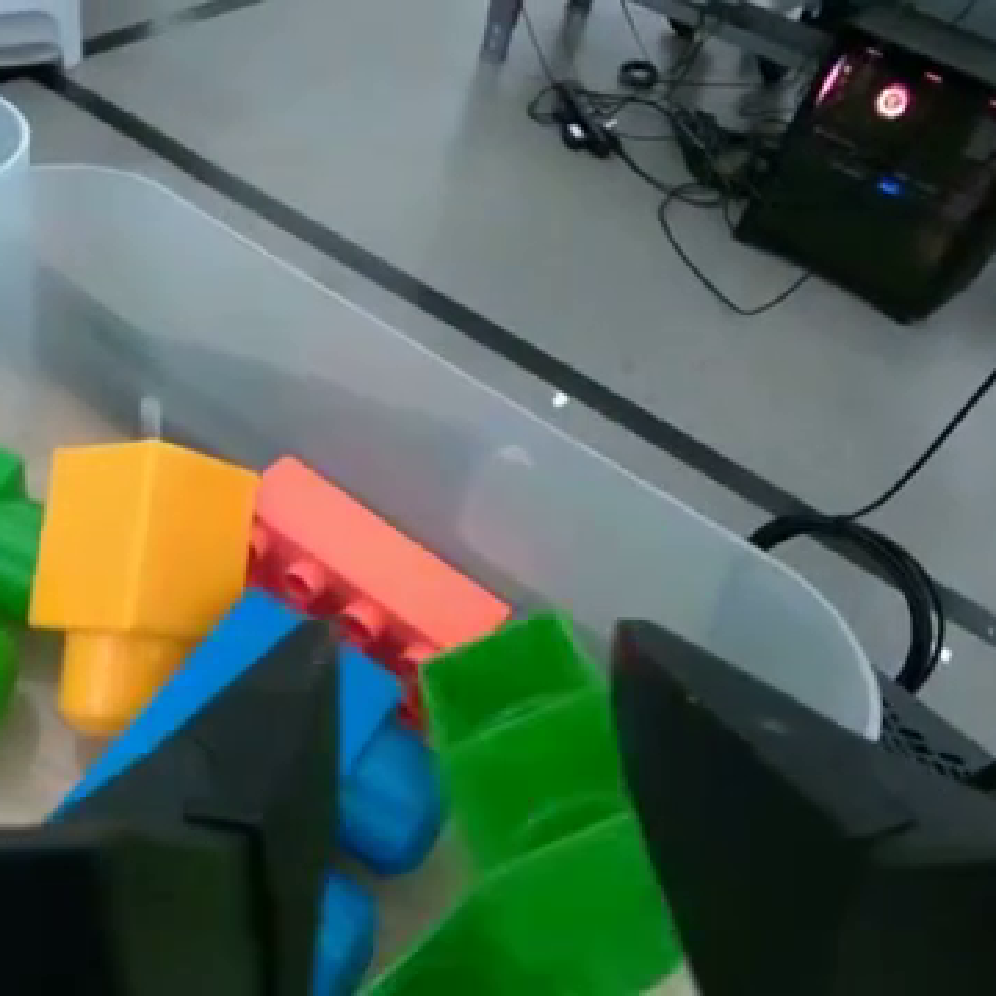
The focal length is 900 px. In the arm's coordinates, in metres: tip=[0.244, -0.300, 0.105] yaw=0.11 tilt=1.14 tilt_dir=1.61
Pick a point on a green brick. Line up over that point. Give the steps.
Green brick: pixel (549, 800)
Going straight down, the gripper lands at: (375, 927)
Offset right in the image ≈ 0.018 m
Offset up in the image ≈ -0.001 m
Image right, in the arm's axes = (cos(yaw), sin(yaw)) = (cos(0.11), sin(0.11)) = (0.994, 0.110)
Image up, in the arm's axes = (-sin(yaw), cos(yaw)) = (-0.110, 0.994)
Move = offset right * image right + offset up * image up = 0.018 * (0.994, 0.110) + (-0.001) * (-0.110, 0.994) = (0.018, 0.001) m
Goal = tip + move = (0.244, -0.300) + (0.018, 0.001) = (0.262, -0.299) m
Length of the move = sqrt(0.018^2 + 0.001^2) = 0.018 m
Lined up already (within 0.02 m)? 0.018 < 0.02, so yes
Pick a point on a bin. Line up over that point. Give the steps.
Bin: pixel (374, 397)
Going straight down, the gripper lands at: (375, 927)
Offset right in the image ≈ -0.012 m
Offset up in the image ≈ 0.083 m
Image right, in the arm's axes = (cos(yaw), sin(yaw)) = (cos(0.11), sin(0.11)) = (0.994, 0.110)
Image up, in the arm's axes = (-sin(yaw), cos(yaw)) = (-0.110, 0.994)
Move = offset right * image right + offset up * image up = -0.012 * (0.994, 0.110) + 0.083 * (-0.110, 0.994) = (-0.021, 0.081) m
Goal = tip + move = (0.244, -0.300) + (-0.021, 0.081) = (0.223, -0.219) m
Length of the move = sqrt((-0.021)^2 + 0.081^2) = 0.084 m
Lined up already (within 0.02 m)? 0.084 >= 0.02, so no
